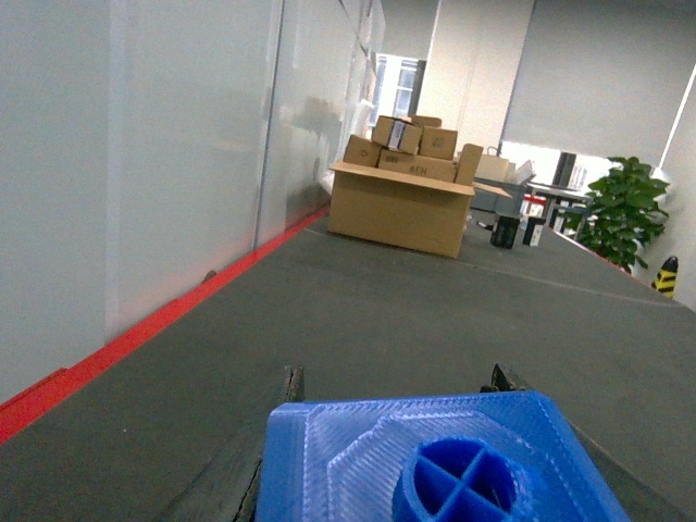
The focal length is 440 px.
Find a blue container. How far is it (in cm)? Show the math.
Pixel: (486, 457)
Opposite edges: (263, 456), (587, 456)
Span in the image = 587 - 263 = 324 px
Real span ~ 4.8 cm
Depth = focal length * real span / span in the image = 440 * 4.8 / 324 = 6.5 cm
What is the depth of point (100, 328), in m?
0.63
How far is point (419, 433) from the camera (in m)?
0.07
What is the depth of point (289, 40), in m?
1.18
